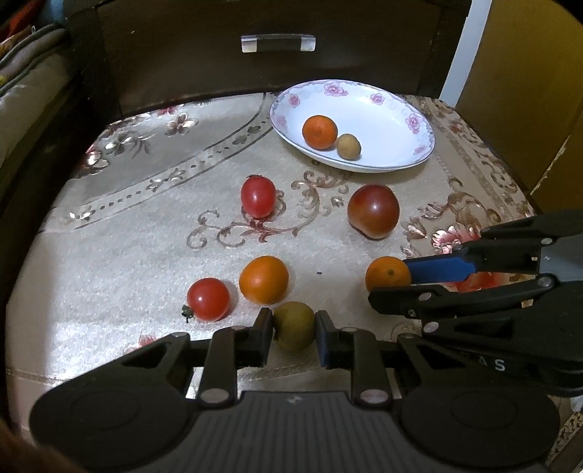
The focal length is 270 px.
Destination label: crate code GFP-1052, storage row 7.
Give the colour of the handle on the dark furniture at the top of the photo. Silver
How far is the floral plate at pixel (394,113) from me, looking through this camera? ~29.8 cm
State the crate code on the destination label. The crate code is GFP-1052.
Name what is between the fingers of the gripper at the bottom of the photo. A round yellow-green fruit
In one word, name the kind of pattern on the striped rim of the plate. Floral
